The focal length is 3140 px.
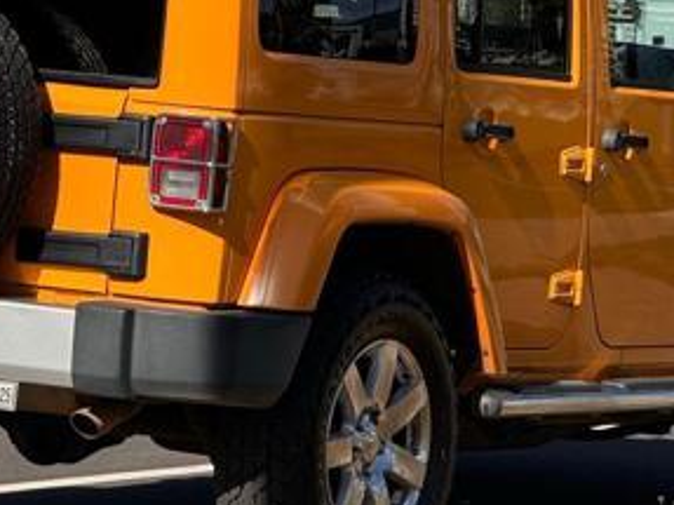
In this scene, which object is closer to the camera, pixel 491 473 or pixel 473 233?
pixel 473 233

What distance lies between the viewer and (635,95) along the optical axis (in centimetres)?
1040

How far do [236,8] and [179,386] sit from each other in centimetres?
106

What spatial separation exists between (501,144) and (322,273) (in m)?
1.13

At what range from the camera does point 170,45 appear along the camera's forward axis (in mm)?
8629

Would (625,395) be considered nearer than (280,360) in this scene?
No

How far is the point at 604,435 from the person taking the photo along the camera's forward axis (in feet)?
35.5

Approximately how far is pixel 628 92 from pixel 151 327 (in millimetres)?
2493

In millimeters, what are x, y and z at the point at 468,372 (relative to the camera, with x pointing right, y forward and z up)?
(407, 9759, -371)

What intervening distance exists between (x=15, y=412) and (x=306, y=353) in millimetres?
841

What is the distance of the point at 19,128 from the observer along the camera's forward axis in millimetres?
8539

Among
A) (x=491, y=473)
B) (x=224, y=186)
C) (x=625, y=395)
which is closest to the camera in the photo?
(x=224, y=186)

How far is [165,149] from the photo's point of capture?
8.56 meters

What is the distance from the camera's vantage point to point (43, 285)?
345 inches

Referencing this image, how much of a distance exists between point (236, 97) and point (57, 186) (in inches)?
22.5

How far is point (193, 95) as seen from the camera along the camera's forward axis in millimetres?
8588

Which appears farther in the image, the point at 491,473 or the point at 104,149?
the point at 491,473

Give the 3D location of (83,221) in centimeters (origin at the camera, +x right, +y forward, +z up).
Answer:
(-70, 871, 8)

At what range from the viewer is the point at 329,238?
8825mm

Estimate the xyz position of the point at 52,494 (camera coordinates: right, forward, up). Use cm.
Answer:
(-104, 1157, -89)

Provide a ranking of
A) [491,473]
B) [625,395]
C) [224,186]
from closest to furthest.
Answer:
[224,186]
[625,395]
[491,473]

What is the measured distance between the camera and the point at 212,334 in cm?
845

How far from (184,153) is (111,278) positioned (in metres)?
0.41
